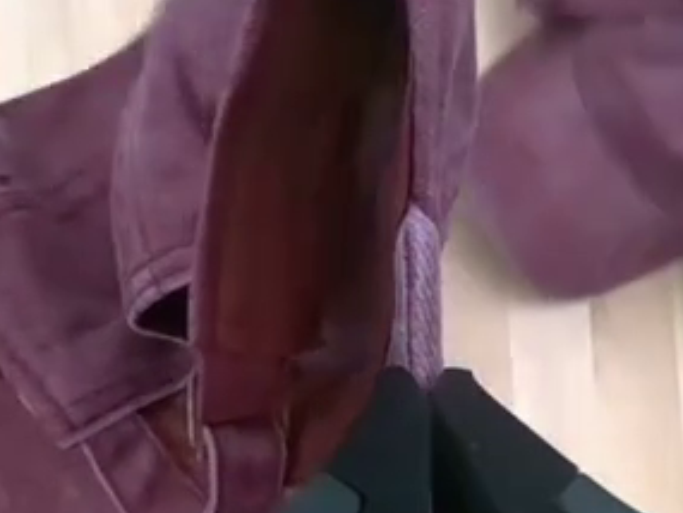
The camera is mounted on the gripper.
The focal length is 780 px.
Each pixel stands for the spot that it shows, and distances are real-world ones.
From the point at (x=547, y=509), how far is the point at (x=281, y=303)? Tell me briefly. approx 3 inches
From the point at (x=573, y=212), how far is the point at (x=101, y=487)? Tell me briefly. approx 11 inches
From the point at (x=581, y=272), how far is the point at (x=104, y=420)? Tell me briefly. approx 11 inches
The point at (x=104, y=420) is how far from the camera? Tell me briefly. Roughly 7 inches from the viewpoint.
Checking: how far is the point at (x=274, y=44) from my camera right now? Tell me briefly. About 5 inches.
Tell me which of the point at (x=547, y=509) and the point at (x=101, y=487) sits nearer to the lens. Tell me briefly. The point at (x=547, y=509) is nearer.
